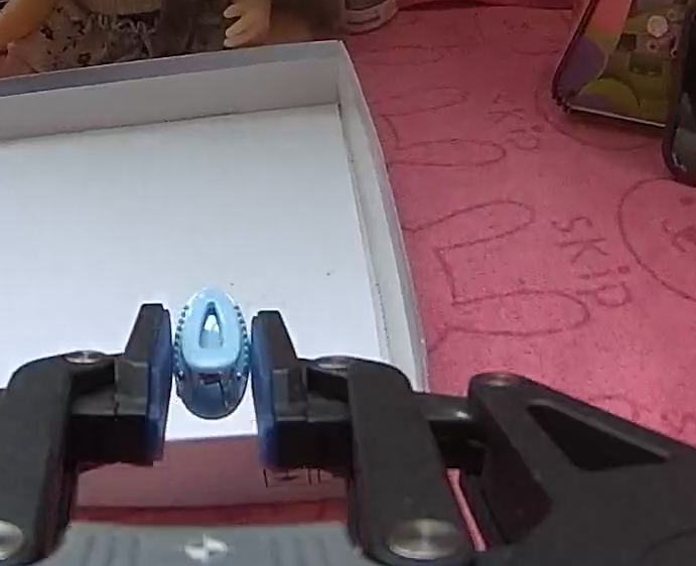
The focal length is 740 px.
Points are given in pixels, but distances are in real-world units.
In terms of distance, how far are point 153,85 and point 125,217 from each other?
0.083m

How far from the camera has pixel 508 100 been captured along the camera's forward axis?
0.374 m

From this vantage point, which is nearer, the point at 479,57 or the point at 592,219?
the point at 592,219

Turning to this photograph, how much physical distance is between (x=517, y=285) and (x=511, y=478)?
0.659ft

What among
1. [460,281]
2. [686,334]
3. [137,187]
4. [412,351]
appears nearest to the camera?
[412,351]

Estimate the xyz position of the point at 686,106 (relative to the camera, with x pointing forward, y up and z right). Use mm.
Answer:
(300, 70, 151)

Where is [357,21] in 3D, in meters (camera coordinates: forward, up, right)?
(0.434, 0.156, 0.008)

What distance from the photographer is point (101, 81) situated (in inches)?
13.82

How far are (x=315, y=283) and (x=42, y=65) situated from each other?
9.42 inches

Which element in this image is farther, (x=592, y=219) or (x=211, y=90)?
(x=211, y=90)

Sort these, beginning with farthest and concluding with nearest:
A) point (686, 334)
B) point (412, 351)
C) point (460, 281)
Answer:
point (460, 281) > point (686, 334) > point (412, 351)

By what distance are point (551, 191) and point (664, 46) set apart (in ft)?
0.294

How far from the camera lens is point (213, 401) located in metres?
0.122

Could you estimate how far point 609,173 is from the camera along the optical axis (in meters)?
0.320

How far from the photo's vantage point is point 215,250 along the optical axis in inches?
11.50

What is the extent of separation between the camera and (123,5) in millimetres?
394

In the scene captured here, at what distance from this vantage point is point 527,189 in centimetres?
31.5

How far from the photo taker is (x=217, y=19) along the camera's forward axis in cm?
38.5

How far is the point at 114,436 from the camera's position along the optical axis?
91 mm

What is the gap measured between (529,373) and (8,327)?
18.6 centimetres

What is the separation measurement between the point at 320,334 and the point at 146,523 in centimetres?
8.8

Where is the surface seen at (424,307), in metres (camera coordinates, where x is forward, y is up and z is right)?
(0.268, -0.009, 0.027)

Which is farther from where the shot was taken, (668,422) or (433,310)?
(433,310)
